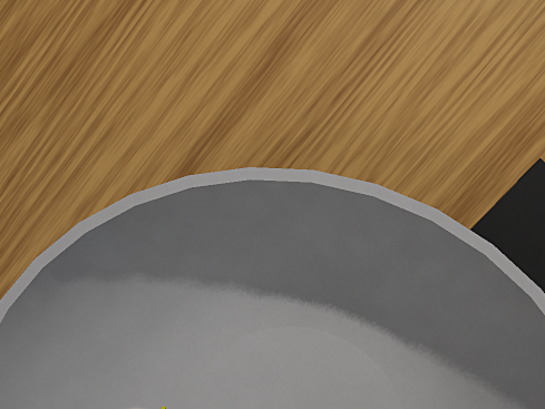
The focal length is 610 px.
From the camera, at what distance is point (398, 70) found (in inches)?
7.34

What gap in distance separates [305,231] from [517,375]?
0.233 ft

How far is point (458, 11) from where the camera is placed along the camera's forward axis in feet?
0.596

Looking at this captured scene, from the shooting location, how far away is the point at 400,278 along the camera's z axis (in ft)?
0.572

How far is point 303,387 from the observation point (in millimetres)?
196

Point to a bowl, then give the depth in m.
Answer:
(272, 347), 0.196 m

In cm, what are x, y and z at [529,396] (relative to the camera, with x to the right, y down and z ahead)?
(7.1, 5.3, 16.3)

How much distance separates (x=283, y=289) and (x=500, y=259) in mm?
74

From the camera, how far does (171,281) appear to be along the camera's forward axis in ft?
0.616

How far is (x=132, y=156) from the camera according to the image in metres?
0.204

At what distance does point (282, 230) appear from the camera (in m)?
0.175

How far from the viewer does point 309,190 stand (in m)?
0.152

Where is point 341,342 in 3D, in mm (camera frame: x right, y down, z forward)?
(22, 44, 192)

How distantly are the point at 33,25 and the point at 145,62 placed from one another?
3.9cm
